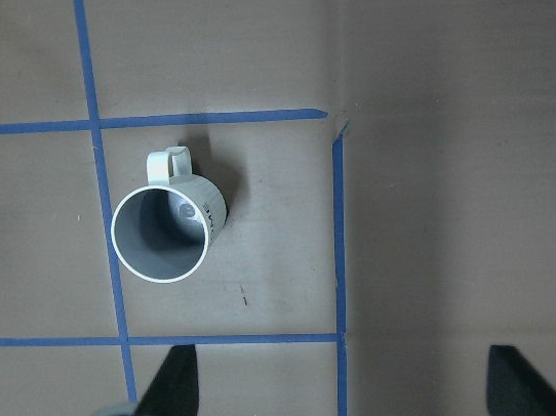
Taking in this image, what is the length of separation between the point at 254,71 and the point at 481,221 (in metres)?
0.27

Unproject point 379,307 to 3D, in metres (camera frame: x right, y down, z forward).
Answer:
(0.107, 0.106, 0.500)

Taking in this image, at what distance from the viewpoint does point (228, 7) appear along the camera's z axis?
17.49 inches

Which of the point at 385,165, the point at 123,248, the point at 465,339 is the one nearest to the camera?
the point at 123,248

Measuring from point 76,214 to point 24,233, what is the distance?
63 millimetres

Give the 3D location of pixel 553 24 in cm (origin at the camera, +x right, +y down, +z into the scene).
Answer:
(25.2, -16.9, 42.3)

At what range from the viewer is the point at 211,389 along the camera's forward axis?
53.9 centimetres

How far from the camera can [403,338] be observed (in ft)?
1.66

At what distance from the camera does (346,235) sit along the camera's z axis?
48.5 cm

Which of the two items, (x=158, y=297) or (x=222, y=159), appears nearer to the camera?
(x=222, y=159)

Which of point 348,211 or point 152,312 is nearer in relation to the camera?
point 348,211

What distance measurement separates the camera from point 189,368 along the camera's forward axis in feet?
0.46

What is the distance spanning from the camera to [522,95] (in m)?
0.44

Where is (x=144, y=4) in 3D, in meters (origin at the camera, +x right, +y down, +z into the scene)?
(-0.126, -0.192, 0.450)

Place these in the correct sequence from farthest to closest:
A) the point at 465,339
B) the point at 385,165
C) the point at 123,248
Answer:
the point at 465,339
the point at 385,165
the point at 123,248

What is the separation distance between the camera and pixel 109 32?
458mm

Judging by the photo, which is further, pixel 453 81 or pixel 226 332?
pixel 226 332

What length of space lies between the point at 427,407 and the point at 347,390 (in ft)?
0.30

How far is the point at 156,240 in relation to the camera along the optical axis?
0.48 meters

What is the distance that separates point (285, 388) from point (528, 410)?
1.454 feet

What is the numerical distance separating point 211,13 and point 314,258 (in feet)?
0.85

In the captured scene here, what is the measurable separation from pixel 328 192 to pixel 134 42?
237 millimetres

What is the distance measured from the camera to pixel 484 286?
48.4 centimetres
